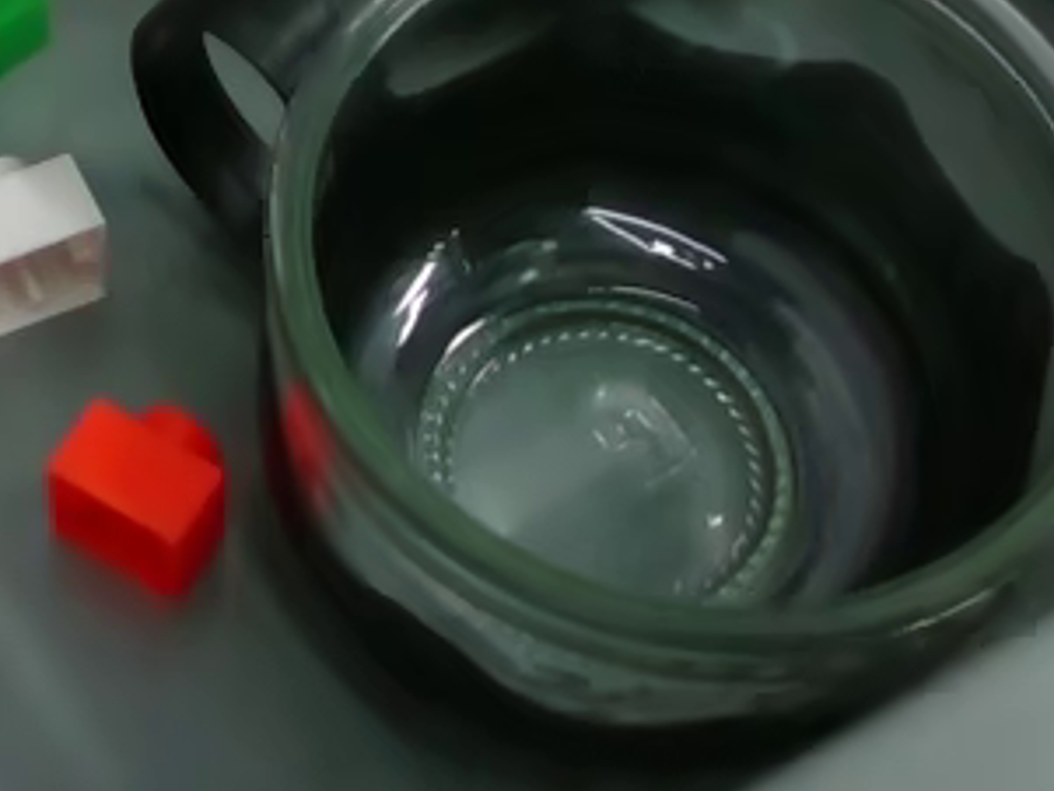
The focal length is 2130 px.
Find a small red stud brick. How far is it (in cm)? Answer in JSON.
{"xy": [138, 488], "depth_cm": 21.1}
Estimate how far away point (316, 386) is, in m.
0.18
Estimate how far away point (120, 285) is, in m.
0.23
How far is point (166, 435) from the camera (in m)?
0.21
